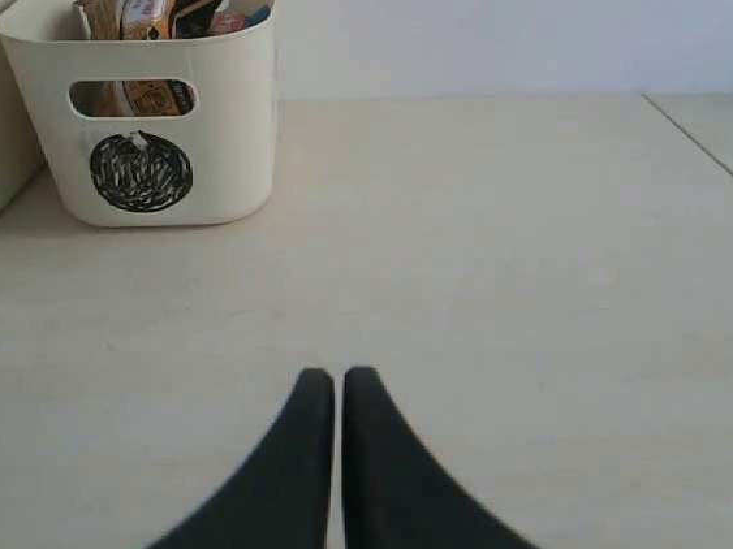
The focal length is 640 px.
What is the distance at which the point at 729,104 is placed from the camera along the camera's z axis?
2.204 ft

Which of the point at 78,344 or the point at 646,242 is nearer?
the point at 78,344

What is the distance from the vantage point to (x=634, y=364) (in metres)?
0.376

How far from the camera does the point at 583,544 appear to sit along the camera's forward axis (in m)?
0.291

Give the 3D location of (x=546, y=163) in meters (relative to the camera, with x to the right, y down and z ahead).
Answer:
(0.158, -0.098, 0.566)

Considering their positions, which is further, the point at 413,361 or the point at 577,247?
the point at 577,247

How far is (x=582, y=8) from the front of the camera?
0.627m

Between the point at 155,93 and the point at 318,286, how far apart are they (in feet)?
0.583

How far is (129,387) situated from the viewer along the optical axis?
35.4cm

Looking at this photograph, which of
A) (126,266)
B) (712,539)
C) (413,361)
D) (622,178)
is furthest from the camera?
(622,178)

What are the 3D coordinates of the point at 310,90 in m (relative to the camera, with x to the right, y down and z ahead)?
(-0.058, -0.193, 0.661)

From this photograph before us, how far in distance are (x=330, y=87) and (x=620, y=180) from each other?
29.9 centimetres

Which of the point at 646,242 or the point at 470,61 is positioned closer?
the point at 646,242

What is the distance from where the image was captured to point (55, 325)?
391mm

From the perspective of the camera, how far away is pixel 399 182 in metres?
0.535

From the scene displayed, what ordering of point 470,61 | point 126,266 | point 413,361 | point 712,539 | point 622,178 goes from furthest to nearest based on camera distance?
point 470,61
point 622,178
point 126,266
point 413,361
point 712,539

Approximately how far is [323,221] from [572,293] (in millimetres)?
185

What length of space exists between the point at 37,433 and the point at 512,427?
242 mm

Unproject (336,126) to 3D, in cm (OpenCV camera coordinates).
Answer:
(-2.9, -14.4, 61.8)

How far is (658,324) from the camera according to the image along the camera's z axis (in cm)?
40.3

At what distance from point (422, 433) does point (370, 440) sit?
0.828ft

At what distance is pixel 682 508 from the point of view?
12.08 inches

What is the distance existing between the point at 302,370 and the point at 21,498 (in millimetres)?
148
